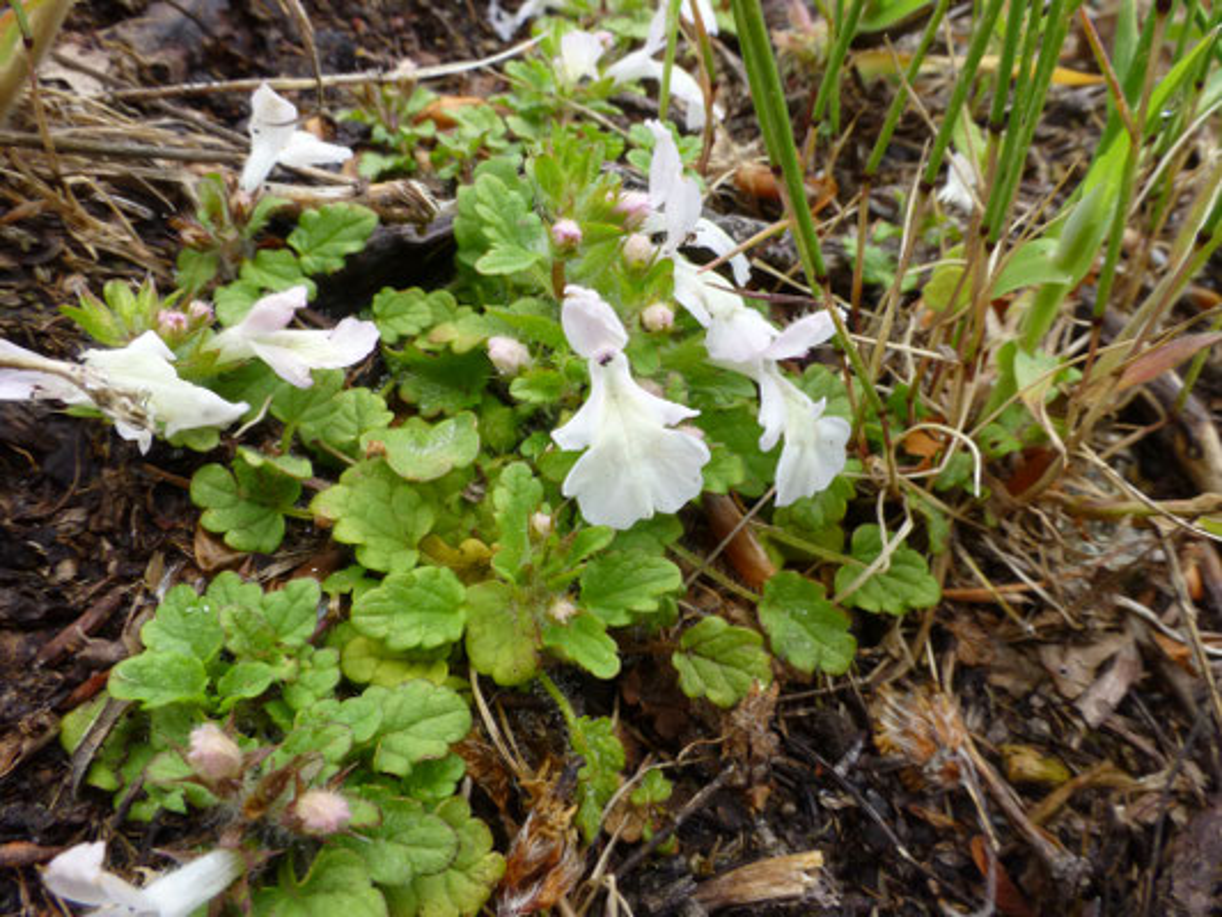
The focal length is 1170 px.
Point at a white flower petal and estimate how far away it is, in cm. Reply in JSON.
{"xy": [810, 457], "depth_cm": 13.2}
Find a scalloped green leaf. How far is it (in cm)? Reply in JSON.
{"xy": [377, 516], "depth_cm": 13.0}
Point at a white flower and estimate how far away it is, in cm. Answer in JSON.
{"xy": [776, 390], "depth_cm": 13.3}
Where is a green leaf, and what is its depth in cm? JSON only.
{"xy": [594, 771], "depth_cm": 12.3}
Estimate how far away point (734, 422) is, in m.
0.14
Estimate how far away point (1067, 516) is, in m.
0.16
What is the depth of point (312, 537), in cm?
13.6
